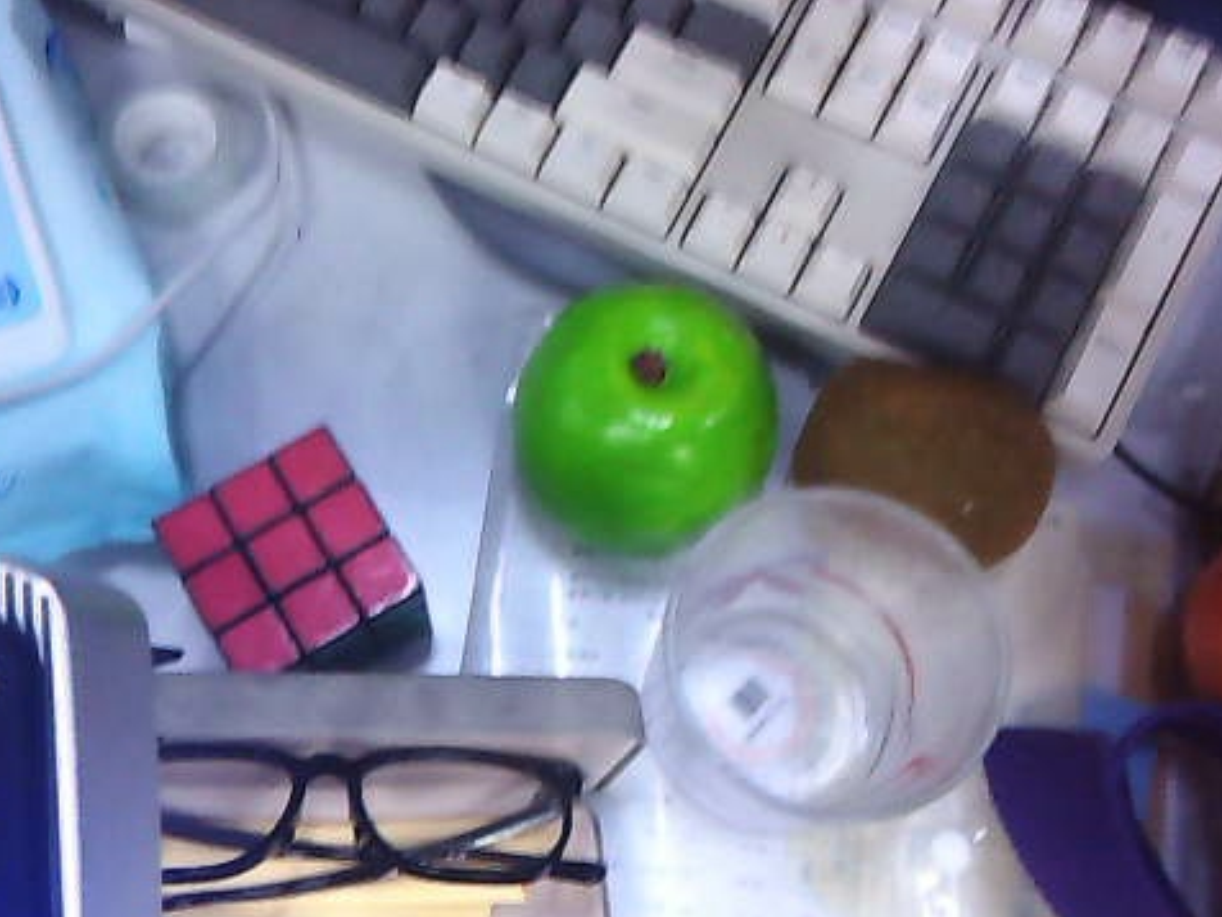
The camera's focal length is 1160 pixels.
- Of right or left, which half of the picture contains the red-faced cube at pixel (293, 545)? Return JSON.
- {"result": "left"}
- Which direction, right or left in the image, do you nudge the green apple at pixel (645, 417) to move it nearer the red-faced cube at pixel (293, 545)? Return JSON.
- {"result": "left"}
